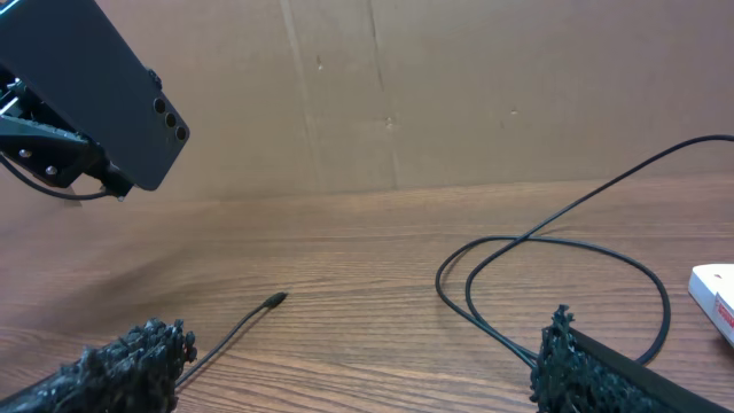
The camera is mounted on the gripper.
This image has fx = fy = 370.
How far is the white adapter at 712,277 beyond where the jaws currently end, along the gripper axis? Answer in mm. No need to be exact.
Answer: 186 millimetres
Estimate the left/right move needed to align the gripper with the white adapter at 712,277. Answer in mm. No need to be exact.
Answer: right: 290 millimetres
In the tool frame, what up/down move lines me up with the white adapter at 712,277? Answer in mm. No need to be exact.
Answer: down: 112 millimetres
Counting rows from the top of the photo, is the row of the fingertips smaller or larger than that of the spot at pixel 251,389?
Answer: smaller
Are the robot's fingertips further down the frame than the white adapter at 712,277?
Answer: yes
